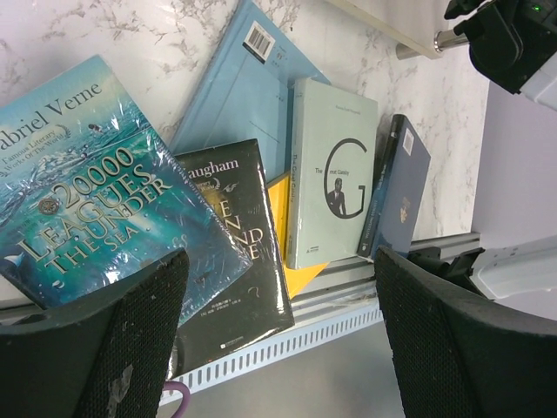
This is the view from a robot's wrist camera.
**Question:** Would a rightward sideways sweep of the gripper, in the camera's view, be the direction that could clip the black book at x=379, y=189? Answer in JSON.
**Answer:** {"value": "yes"}

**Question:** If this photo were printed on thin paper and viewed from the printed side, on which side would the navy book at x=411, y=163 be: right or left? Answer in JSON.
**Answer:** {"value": "right"}

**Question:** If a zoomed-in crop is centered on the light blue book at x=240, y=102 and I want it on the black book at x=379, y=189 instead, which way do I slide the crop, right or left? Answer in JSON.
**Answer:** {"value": "right"}

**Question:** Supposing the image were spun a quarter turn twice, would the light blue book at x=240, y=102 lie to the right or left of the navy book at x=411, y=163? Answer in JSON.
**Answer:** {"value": "right"}

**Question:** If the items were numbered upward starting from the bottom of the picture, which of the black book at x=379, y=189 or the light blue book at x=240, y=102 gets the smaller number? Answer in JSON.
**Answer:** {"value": "the black book"}

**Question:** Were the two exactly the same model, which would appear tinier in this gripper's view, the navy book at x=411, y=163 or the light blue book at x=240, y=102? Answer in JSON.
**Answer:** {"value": "the navy book"}

